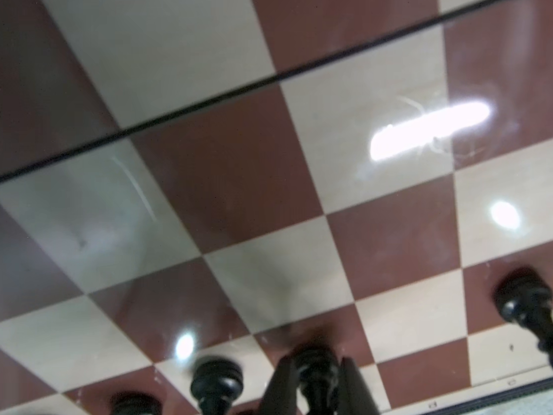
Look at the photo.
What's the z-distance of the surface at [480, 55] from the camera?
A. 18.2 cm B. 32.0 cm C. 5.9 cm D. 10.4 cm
C. 5.9 cm
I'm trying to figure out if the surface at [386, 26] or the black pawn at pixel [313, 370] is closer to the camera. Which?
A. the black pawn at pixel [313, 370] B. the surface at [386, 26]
B. the surface at [386, 26]
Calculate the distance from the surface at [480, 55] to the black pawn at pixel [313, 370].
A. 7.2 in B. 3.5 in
B. 3.5 in
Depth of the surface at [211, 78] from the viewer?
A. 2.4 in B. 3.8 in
A. 2.4 in
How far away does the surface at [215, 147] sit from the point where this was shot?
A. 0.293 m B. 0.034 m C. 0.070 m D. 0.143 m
C. 0.070 m
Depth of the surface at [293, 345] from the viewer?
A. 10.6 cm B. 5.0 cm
A. 10.6 cm
